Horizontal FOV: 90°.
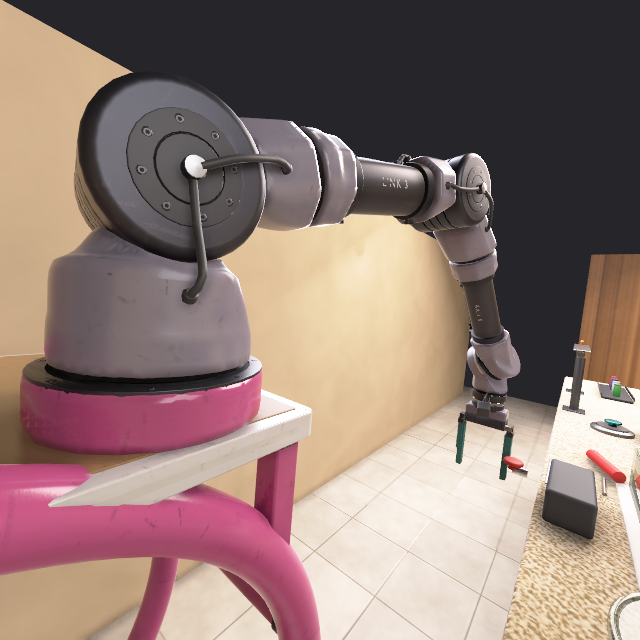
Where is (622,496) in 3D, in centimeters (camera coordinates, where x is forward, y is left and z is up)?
(65.0, -61.9, -36.1)

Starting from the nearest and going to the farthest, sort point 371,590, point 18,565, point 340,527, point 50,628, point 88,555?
point 18,565
point 88,555
point 50,628
point 371,590
point 340,527

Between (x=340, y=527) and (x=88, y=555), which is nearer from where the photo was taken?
(x=88, y=555)

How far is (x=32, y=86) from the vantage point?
75.1 cm

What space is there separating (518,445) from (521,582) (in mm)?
2748

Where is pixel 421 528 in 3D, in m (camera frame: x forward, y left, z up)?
(1.585, -0.507, -1.042)

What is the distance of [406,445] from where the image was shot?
2501 millimetres

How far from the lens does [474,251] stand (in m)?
0.55

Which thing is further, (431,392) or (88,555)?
(431,392)

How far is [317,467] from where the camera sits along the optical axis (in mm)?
1814

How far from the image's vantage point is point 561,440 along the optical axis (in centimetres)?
92.8

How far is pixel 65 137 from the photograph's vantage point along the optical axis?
0.81m

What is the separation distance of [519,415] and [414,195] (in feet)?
12.68

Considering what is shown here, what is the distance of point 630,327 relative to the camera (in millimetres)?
2753

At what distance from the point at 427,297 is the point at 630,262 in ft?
5.79

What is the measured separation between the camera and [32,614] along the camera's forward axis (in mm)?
864

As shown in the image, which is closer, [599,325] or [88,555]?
[88,555]

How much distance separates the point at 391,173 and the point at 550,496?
0.60 m

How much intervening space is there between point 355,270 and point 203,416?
68.26 inches

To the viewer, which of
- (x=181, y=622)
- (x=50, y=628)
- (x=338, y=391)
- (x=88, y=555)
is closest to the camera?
(x=88, y=555)

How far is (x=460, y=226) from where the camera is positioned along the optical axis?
506 millimetres

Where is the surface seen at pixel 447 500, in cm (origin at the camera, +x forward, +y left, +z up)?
(183.3, -73.7, -104.3)

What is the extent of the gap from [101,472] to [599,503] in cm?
85.4
